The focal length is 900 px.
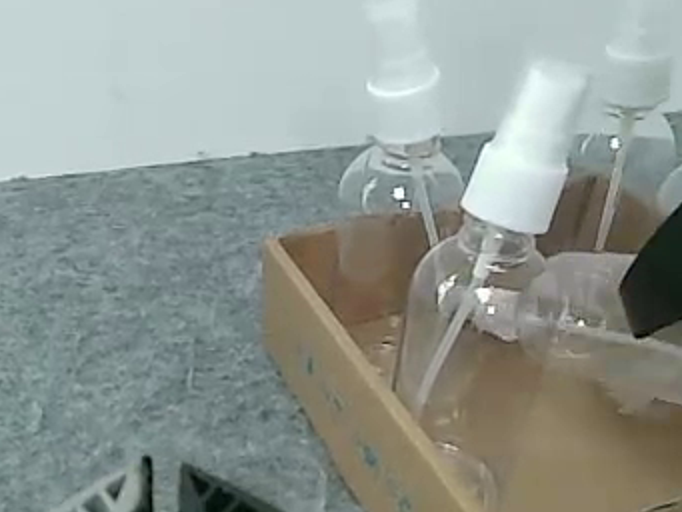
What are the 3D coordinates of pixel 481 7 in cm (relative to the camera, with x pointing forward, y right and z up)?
(50.9, 7.4, 13.2)

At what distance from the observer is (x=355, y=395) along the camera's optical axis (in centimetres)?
28.8

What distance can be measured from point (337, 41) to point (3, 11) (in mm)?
172

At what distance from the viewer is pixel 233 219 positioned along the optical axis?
0.454m

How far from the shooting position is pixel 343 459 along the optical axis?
31.0 cm

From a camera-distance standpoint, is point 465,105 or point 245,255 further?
point 465,105

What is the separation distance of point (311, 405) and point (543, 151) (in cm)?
13.3

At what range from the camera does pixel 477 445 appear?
306 mm

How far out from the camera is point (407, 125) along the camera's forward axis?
0.901 ft

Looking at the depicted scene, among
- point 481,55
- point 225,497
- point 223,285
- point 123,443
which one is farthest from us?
point 481,55

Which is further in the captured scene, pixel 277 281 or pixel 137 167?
pixel 137 167

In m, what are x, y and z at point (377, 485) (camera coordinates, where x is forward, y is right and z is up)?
(0.286, 0.012, -0.073)

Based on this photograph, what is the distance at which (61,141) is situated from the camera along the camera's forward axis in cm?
48.2

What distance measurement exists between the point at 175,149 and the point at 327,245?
0.613 feet

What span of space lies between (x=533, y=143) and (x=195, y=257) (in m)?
0.216

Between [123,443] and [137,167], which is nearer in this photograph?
[123,443]

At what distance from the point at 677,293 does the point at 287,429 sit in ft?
0.505

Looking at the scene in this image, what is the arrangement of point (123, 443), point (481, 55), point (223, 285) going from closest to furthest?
point (123, 443) < point (223, 285) < point (481, 55)

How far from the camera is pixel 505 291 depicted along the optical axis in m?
0.274

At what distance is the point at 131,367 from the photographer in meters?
0.357

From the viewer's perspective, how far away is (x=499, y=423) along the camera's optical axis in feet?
1.007

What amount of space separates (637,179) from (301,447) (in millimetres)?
165

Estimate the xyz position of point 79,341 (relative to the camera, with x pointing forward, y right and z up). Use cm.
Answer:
(36.8, -11.0, -3.5)
